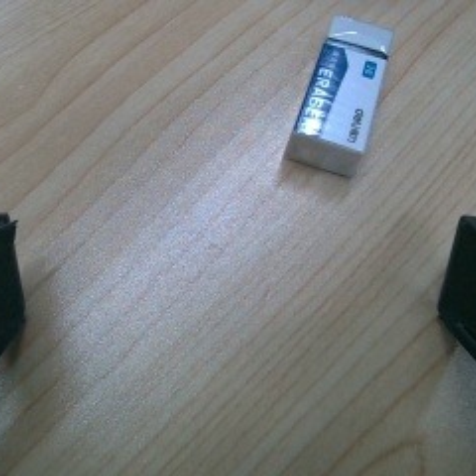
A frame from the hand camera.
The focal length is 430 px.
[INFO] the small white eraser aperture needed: 0.017 m
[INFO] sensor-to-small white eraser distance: 0.101 m
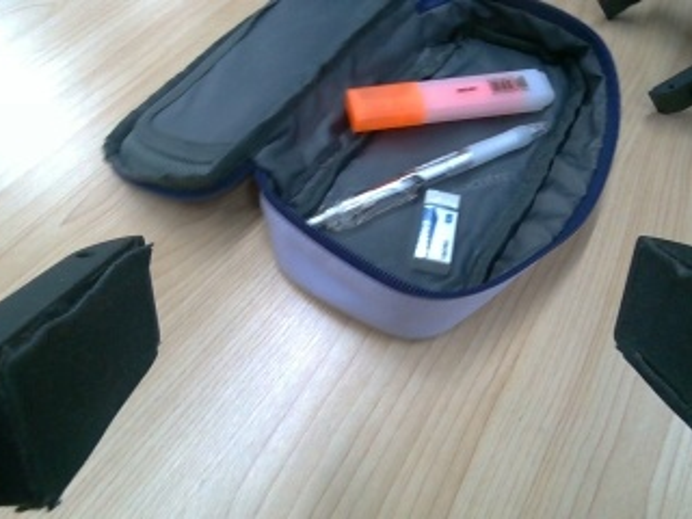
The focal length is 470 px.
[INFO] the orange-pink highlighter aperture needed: 0.025 m
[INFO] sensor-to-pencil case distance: 0.239 m
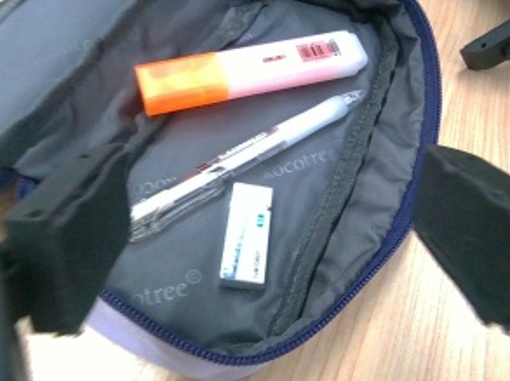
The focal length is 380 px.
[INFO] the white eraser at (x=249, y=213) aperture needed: 0.016 m
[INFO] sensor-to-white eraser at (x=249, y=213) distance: 0.160 m
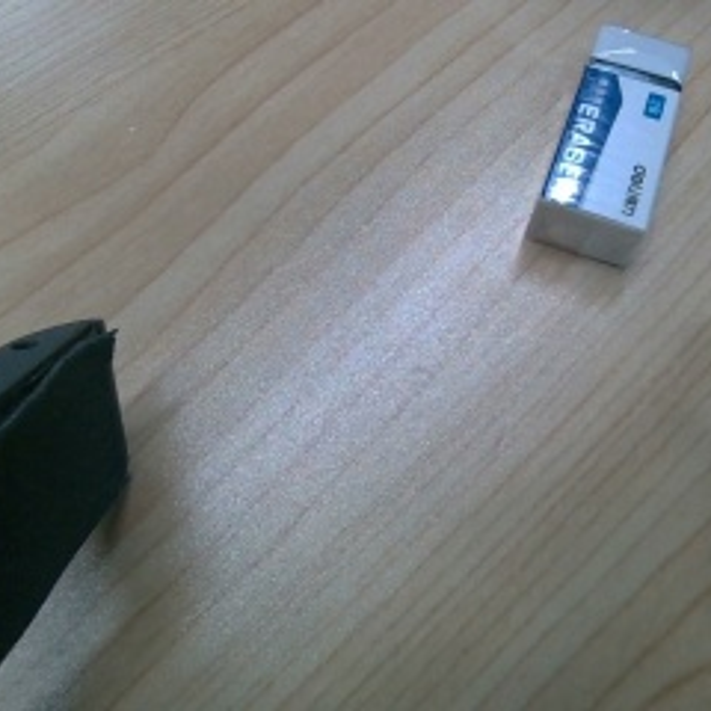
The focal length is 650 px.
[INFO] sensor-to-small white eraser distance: 0.100 m
